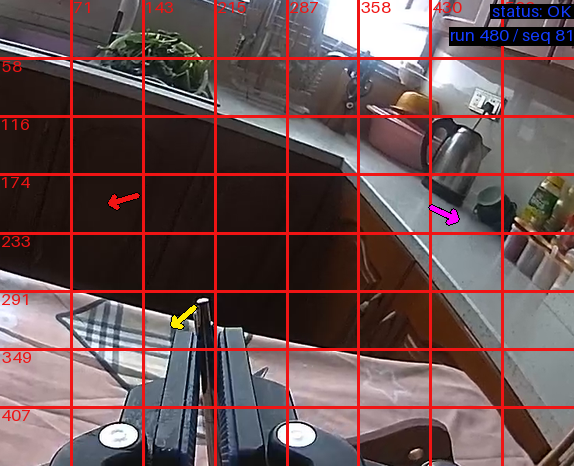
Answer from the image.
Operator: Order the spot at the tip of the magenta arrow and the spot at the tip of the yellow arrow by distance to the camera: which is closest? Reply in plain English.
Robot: Should be the spot at the tip of the yellow arrow.
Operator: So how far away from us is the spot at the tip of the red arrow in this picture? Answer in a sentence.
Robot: The camera is 118.3 centimetres from the spot at the tip of the red arrow.
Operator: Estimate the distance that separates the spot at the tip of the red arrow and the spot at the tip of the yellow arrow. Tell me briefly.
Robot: Close to 83.2 centimetres.
